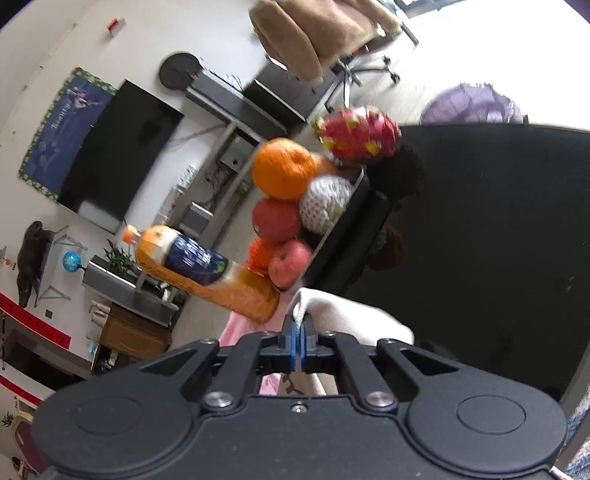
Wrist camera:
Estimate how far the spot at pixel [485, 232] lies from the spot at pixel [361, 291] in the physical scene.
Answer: approx. 17.2 centimetres
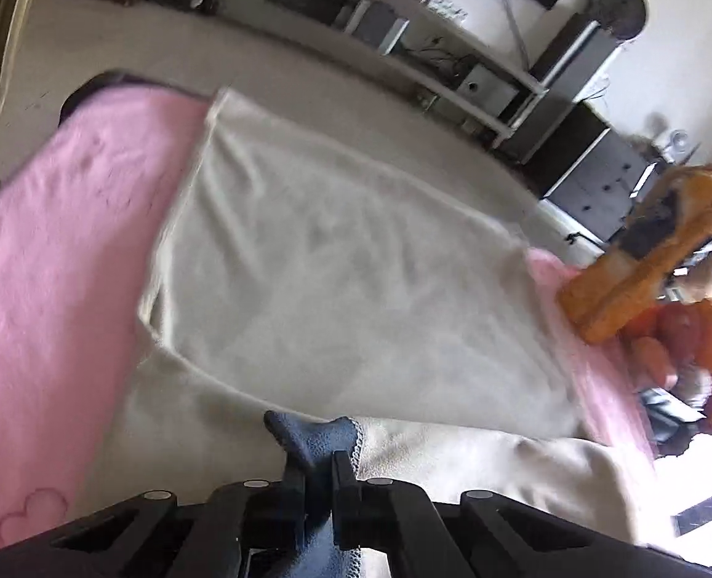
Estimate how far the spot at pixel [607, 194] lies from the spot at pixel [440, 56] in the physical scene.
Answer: approx. 110.2 centimetres
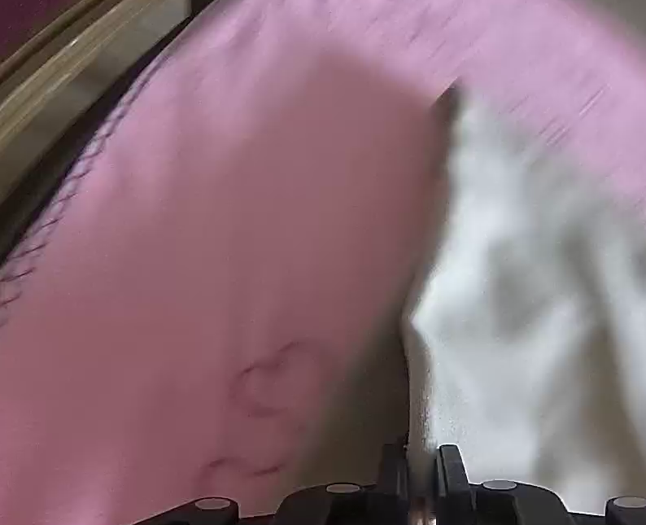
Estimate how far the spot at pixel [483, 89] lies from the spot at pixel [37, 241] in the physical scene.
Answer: approx. 24.4 centimetres
